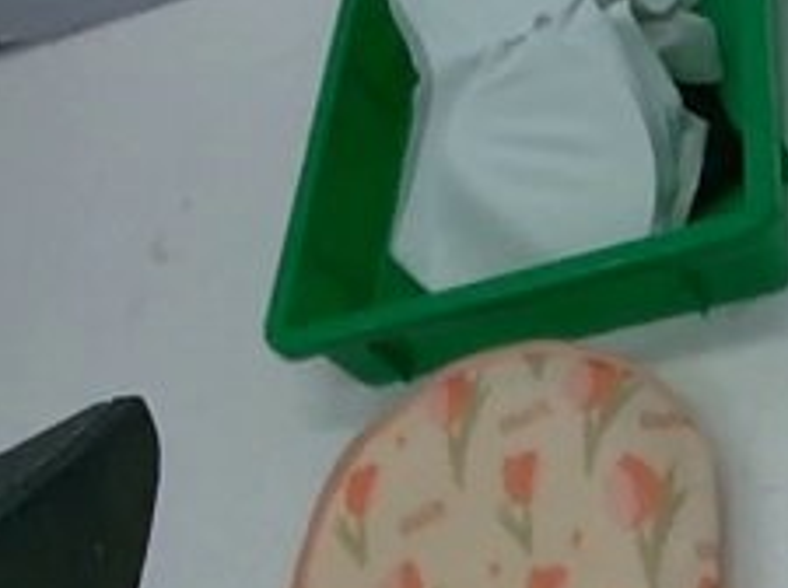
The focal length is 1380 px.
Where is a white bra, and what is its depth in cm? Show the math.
Pixel: (534, 124)
Edges: (412, 118), (713, 38)
Span in the image = √((713 − 412)² + (118 − 38)²) = 311 px
Real span ≈ 15.1 cm
Depth = focal length × real span ÷ span in the image = 1380 × 15.1 ÷ 311 = 67.0 cm
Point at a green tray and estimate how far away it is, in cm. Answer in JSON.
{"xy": [534, 313], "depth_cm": 59.2}
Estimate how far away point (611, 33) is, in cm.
62.1
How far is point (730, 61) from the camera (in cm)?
65.9
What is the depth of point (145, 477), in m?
0.148
